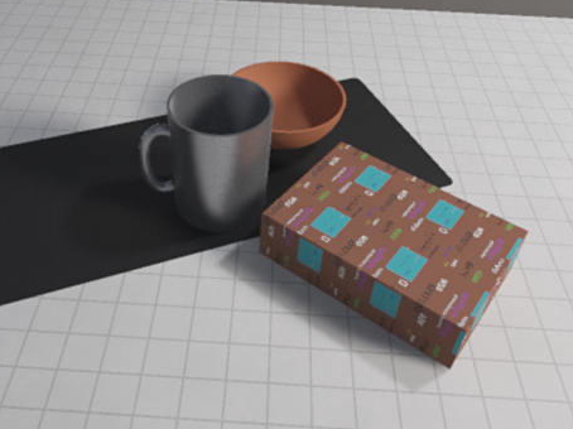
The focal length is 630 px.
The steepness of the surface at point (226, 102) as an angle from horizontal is 89°.
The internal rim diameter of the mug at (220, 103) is 3.4 inches.
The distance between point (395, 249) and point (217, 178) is 6.2 inches.
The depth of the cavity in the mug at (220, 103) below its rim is 4.4 inches.
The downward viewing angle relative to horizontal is 45°.
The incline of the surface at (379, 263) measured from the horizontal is 0°.
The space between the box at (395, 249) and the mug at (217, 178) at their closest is 1.1 inches.
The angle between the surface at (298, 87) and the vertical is 33°.
